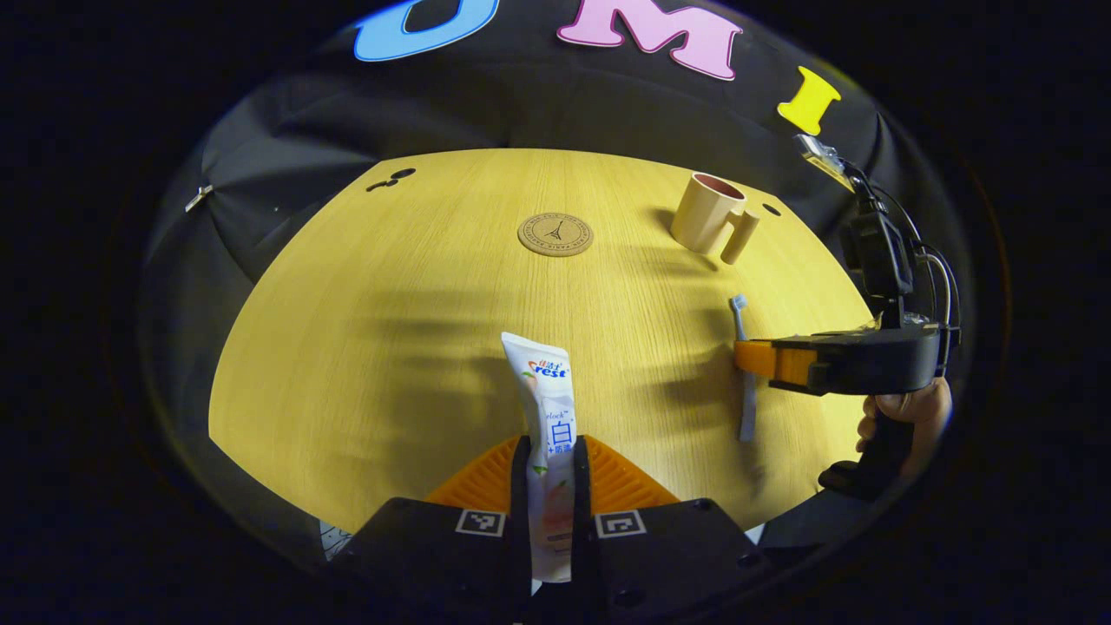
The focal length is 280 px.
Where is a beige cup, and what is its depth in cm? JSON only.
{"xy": [712, 205], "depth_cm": 25.6}
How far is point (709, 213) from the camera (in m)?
0.27
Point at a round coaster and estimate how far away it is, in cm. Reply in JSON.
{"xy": [553, 233], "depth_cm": 31.6}
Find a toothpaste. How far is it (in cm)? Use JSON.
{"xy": [538, 361], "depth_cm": 13.9}
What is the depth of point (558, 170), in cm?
44.0
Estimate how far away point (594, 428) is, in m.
0.19
